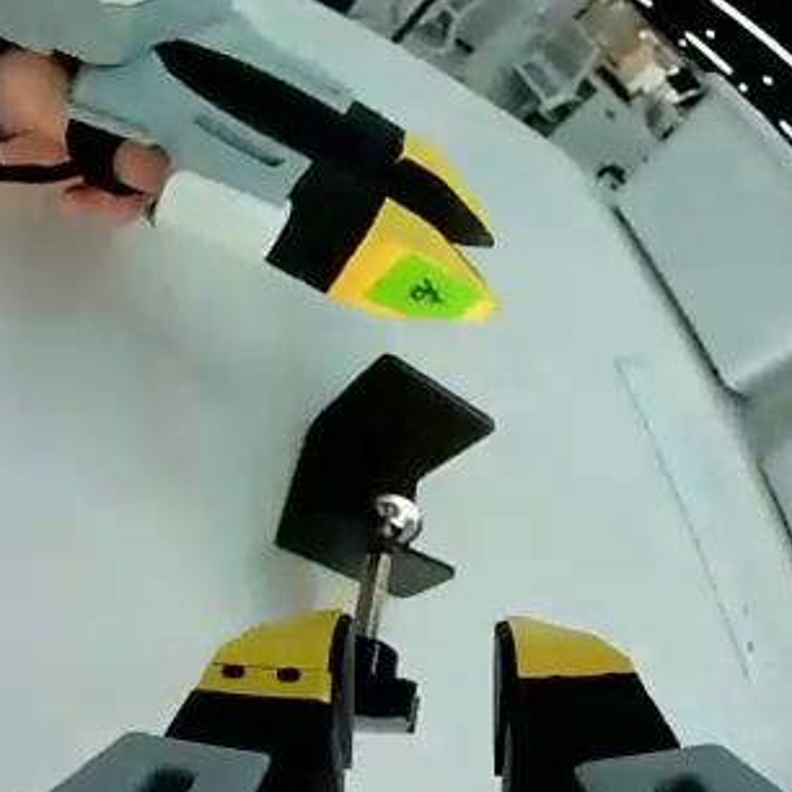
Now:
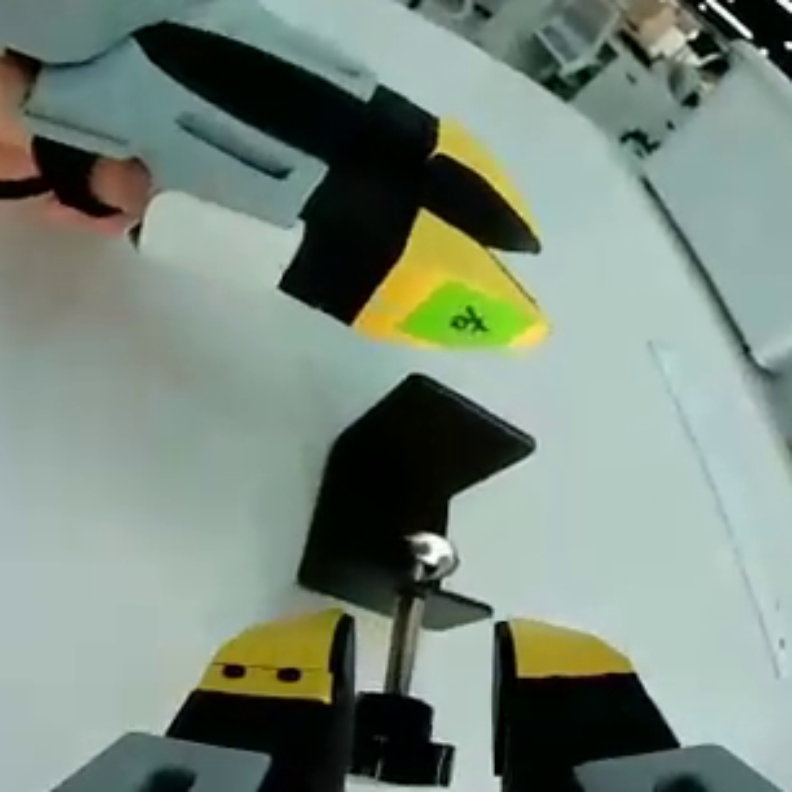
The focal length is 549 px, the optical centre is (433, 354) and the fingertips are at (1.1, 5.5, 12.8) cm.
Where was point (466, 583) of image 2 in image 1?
[431, 547]
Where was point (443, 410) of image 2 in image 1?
[411, 389]
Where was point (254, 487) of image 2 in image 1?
[237, 460]
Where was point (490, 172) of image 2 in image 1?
[448, 175]
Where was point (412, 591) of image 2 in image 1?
[380, 547]
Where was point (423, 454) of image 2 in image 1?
[392, 428]
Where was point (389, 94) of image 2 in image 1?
[363, 109]
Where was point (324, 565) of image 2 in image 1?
[299, 527]
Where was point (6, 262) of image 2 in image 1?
[20, 246]
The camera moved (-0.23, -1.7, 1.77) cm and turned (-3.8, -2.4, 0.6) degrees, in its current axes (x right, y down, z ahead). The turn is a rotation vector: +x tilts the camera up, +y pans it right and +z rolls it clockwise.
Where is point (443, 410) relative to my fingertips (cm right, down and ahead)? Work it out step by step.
Match in image 1: (411, 389)
Lens distortion: small
Without the rotation = (411, 389) rotated by (3.8, 2.4, -0.6) degrees = (434, 353)
Parallax in y = 353 − 410 = -57 px
Pixels from centre = 353 − 354 = -1 px
Depth = (focal length × move down − pixels from centre × move ahead) / parallax = (549 × (-1.7) − (-1) × 1.77) / (-57) = (-933.3 − (-1.77)) / (-57) = -931.53 / (-57) = 16.3 cm
Right of the camera = (x − centre x) × depth / focal length = (443 − 433) × 16.3 / 549 = 0.3 cm
Down from the camera = (y − centre y) × depth / focal length = (410 − 354) × 16.3 / 549 = 1.7 cm
Offset = (right, down, depth) − fingertips = (0.3, 1.7, 16.3) − (1.1, 5.5, 12.8) = (-0.8, -3.8, 3.5) cm
Would closing now pinch that exact spot? no
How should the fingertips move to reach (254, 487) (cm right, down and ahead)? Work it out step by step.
Match in image 1: (237, 460)
Lens distortion: small
Without the rotation = (237, 460) rotated by (3.8, 2.4, -0.6) degrees = (265, 423)
Parallax in y = 423 − 487 = -64 px
Pixels from centre = 423 − 354 = 69 px
Depth = (focal length × move down − pixels from centre × move ahead) / parallax = (549 × (-1.7) − 69 × 1.77) / (-64) = (-933.3 − 122.13) / (-64) = -1055.43 / (-64) = 16.5 cm
Right of the camera ≈ -5.7 cm
Down from the camera ≈ 4.3 cm
Offset = (right, down, depth) − fingertips = (-5.7, 4.3, 16.5) − (1.1, 5.5, 12.8) = (-6.8, -1.2, 3.7) cm
Would closing now pinch that exact spot? no
